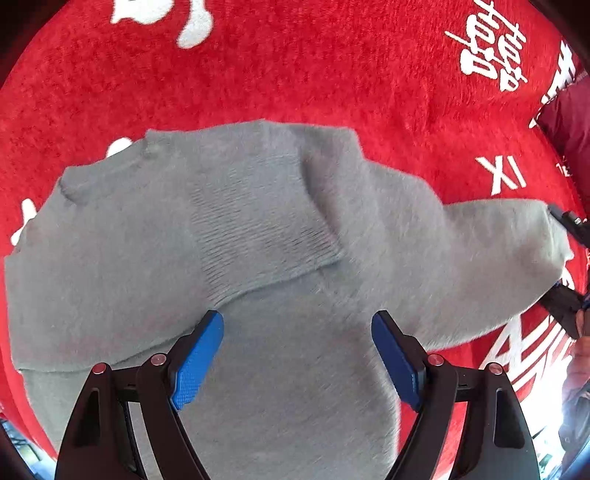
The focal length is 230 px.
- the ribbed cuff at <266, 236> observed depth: 20.7 cm
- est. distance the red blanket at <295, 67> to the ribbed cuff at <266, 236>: 27.6 cm
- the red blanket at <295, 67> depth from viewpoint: 26.6 cm
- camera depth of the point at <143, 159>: 22.0 cm
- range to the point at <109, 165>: 21.2 cm
